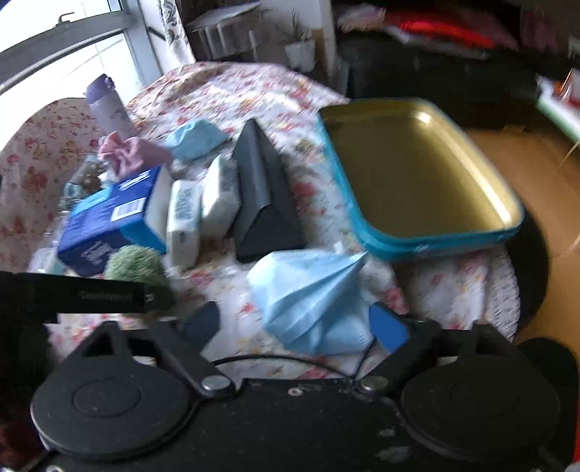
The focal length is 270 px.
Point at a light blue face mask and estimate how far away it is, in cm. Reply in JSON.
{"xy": [307, 294], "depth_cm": 16.8}
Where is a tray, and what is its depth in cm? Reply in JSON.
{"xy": [421, 192], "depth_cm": 30.1}
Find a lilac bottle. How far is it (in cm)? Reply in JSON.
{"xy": [105, 104], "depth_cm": 35.8}
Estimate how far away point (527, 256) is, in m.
0.295
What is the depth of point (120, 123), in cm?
40.0
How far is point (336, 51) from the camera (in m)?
1.022
